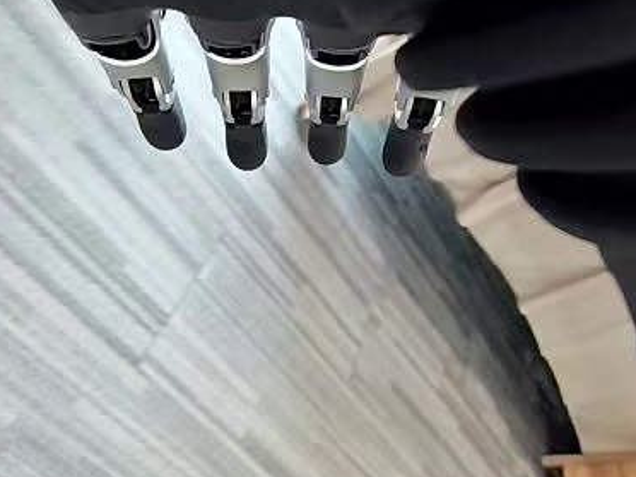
Query: In the actual world, the spot at 274,438 is how far from the spot at 200,262?
A. 17 cm
B. 34 cm
Result: B. 34 cm
Query: When you look at this picture and think about how far things are from the camera, which would you say is nearer, the spot at 200,262 or the spot at 305,327?
A. the spot at 305,327
B. the spot at 200,262
Result: B. the spot at 200,262
Query: Could you estimate how far the spot at 286,359 is from the camera?
A. 314 cm
B. 102 cm
C. 179 cm
D. 551 cm
Result: B. 102 cm
Query: Is the gap between the camera and the spot at 130,436 smaller than 57 cm?
A. Yes
B. No
Result: B. No
Query: Given the spot at 274,438 and the spot at 96,262, return the one closer to the camera.
A. the spot at 274,438
B. the spot at 96,262
Result: B. the spot at 96,262
